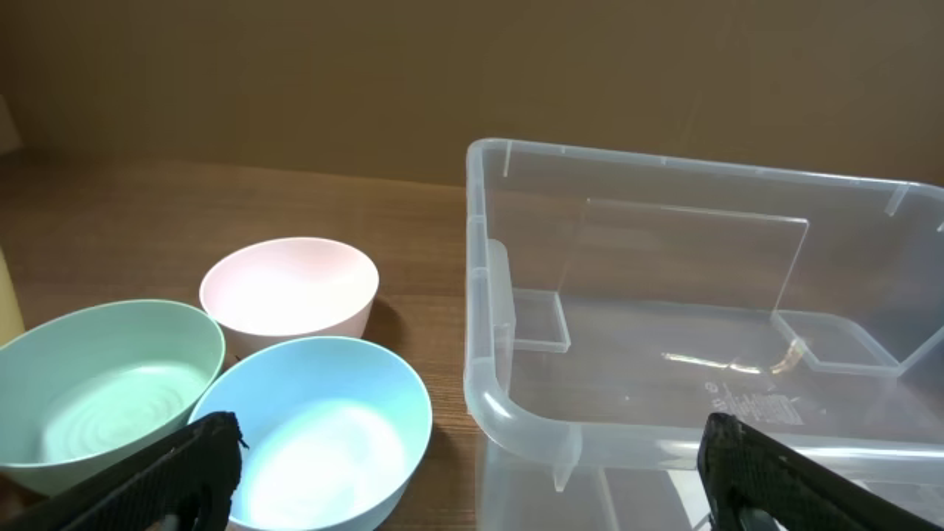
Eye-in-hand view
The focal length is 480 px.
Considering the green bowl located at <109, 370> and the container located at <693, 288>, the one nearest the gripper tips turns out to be the green bowl.
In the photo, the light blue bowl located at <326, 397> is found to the left of the gripper.
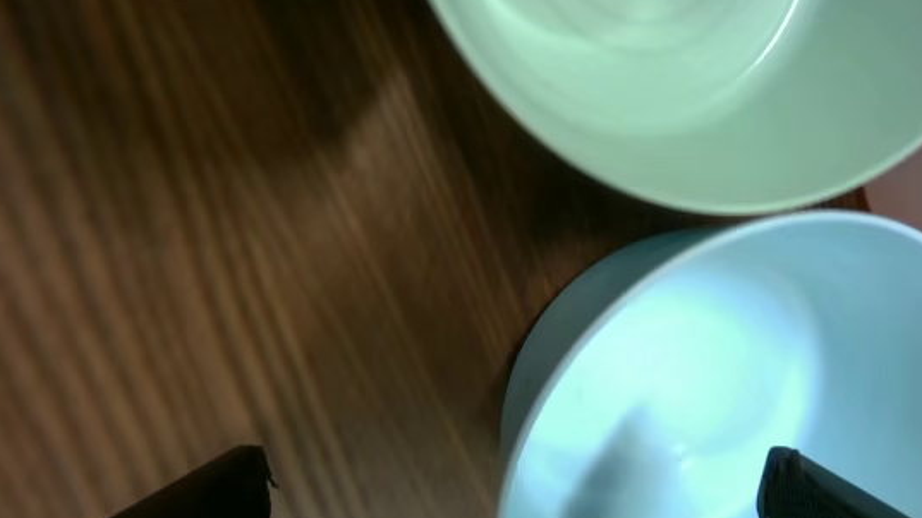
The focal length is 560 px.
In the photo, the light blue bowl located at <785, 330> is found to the right of the gripper.
